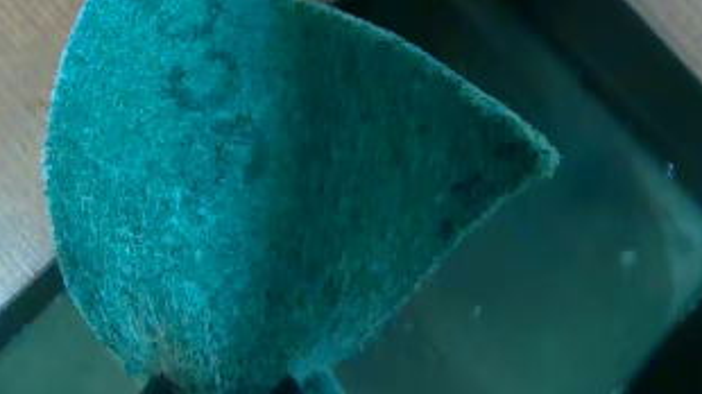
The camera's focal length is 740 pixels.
Operator: Compute the norm of the vector from the spot at pixel (207,379) to the rectangular dark-green tray at (601,313). (in m)
Robot: 0.243
Operator: Compute the norm of the vector from the spot at pixel (691,297) to the spot at pixel (300,223). (in m)
Robot: 0.261
Operator: Compute the norm of the vector from the spot at pixel (191,84) to the spot at pixel (39,39). (in m)
Robot: 0.181
Operator: Compute the norm of the vector from the spot at pixel (603,227) to the spot at pixel (331,268). (in m)
Robot: 0.233
Operator: Estimate the extra distance from the camera to the spot at pixel (39,39) compared with the spot at pixel (191,84). (in m)
Robot: 0.152
Operator: how far behind the spot at pixel (331,268), depth-wise, is the spot at pixel (691,297) in m?
Robot: 0.220
Operator: closer one? the rectangular dark-green tray at (601,313) / the spot at pixel (207,379)
Robot: spot at pixel (207,379)
Operator: For this image, determine the depth of the spot at pixel (300,223). (in m)
Robot: 0.089
